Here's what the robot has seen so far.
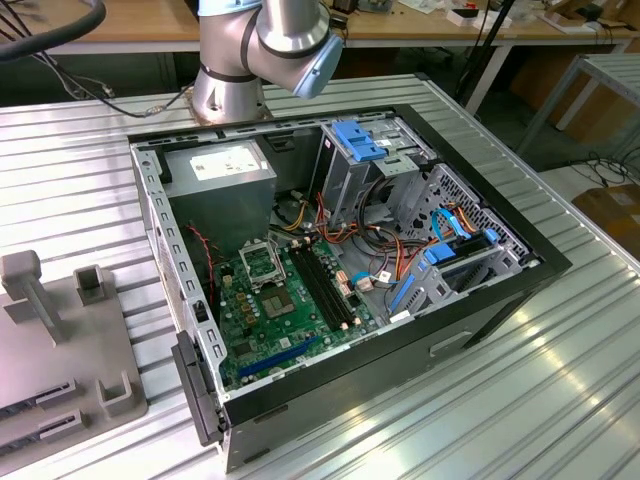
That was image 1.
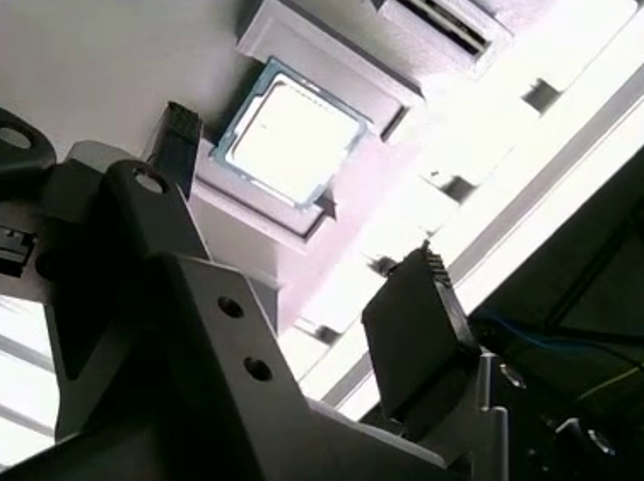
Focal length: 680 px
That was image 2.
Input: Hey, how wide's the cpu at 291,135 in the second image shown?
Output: 0.037 metres
